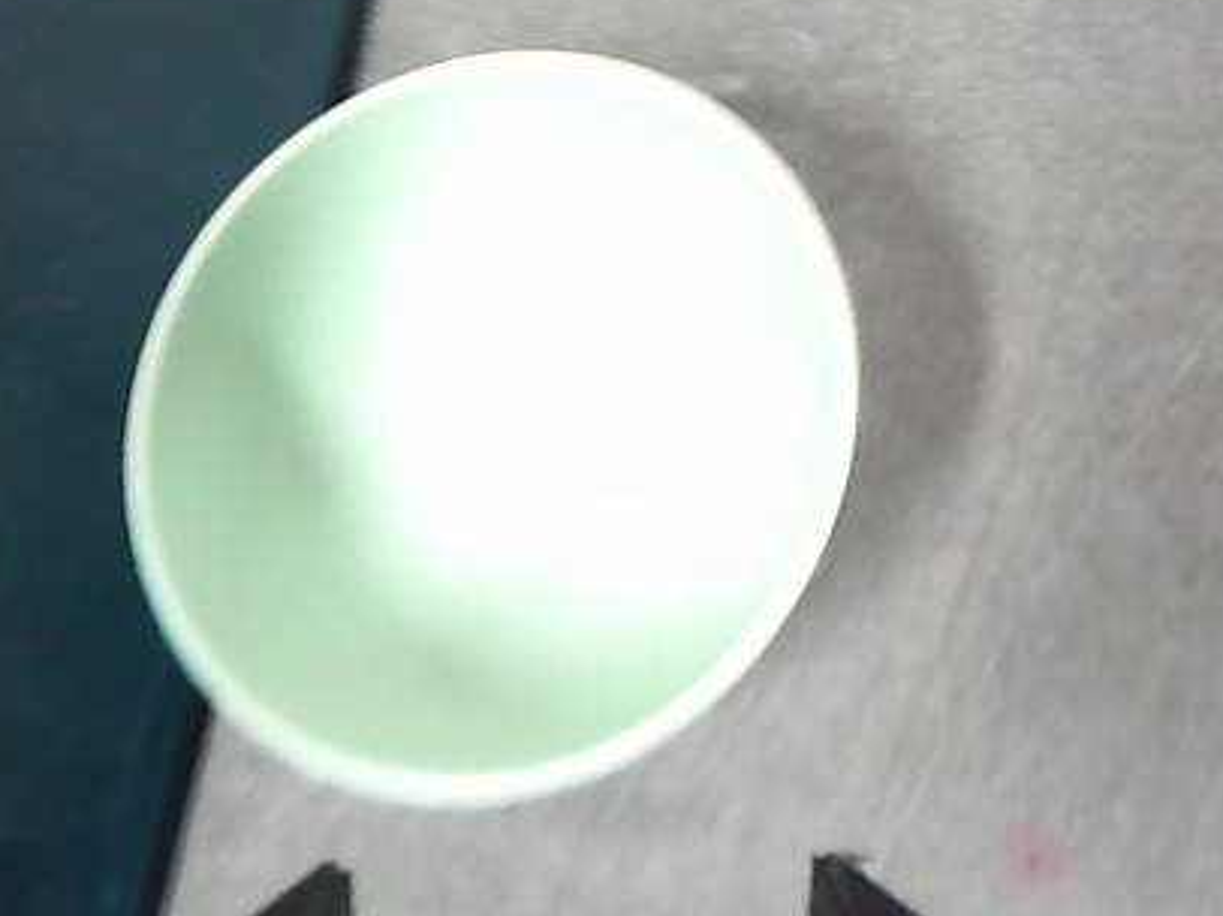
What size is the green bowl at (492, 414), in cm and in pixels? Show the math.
Real size: about 14.3 cm
Edge pixels: (215, 706), (773, 148)
Apparent size = sqrt((773 - 215)^2 + (706 - 148)^2) = 789 px
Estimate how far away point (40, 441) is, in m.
0.33
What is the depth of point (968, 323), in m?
0.28
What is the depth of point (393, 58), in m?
0.33
